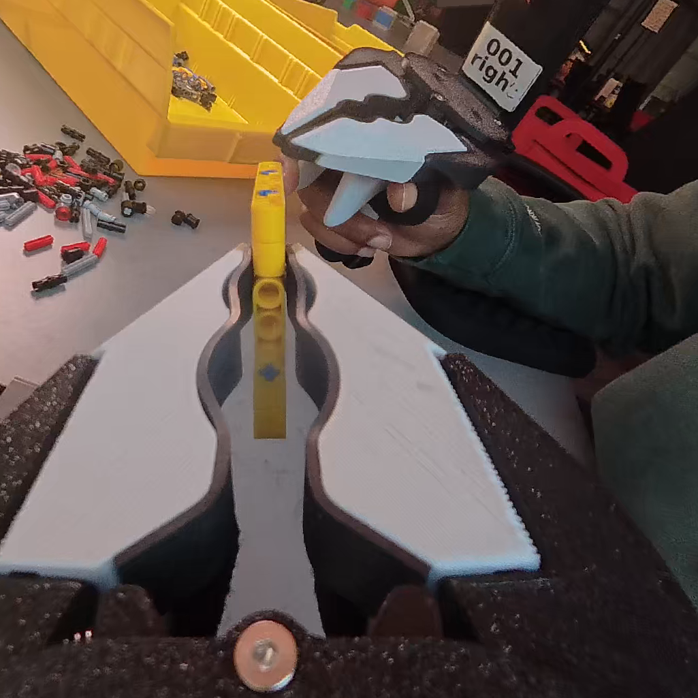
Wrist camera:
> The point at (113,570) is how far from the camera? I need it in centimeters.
6.2 cm.
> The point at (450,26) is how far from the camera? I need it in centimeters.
320.0 cm.
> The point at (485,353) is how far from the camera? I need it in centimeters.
41.8 cm.
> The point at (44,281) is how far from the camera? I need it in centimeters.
23.5 cm.
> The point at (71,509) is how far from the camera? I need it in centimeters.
6.7 cm.
